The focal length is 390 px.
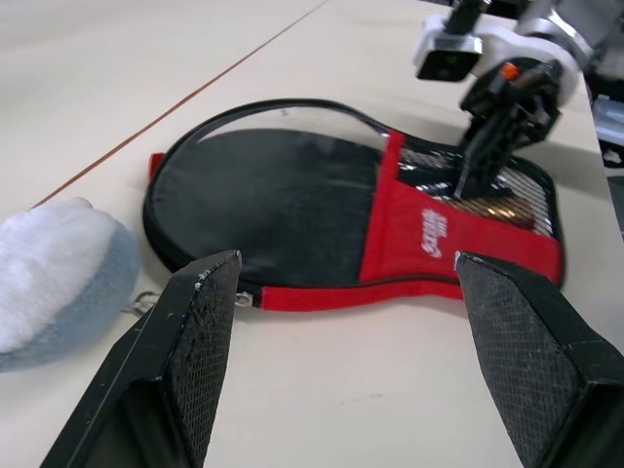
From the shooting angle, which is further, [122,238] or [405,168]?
[405,168]

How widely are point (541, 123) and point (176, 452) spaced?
0.294m

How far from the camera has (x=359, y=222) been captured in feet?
0.828

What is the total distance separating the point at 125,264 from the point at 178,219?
0.049 meters

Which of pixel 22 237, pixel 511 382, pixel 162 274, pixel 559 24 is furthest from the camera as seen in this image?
pixel 559 24

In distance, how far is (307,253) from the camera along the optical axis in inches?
9.16

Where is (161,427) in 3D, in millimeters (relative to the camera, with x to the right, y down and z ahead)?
(-24, 31, 60)

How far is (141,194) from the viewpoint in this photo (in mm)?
259

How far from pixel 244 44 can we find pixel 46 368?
40.5 centimetres

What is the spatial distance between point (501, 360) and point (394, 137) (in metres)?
0.245

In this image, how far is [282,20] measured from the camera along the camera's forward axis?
0.520 meters

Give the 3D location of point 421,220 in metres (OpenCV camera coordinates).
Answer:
(0.072, -0.010, 0.250)

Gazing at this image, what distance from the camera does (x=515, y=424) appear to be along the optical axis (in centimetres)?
7.4

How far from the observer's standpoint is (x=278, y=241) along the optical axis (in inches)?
9.33

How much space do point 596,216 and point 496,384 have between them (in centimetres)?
28.5

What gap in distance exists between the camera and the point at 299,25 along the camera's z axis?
0.516 m

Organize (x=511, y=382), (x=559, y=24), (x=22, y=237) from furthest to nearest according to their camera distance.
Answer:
(x=559, y=24) > (x=22, y=237) > (x=511, y=382)

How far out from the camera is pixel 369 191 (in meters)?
0.272

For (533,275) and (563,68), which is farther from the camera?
(563,68)

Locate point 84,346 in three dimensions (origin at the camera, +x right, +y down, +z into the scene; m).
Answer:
(-0.111, 0.055, 0.186)

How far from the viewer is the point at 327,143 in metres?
0.300

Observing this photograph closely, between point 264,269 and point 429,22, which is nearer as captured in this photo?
point 264,269

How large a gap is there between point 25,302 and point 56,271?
16mm
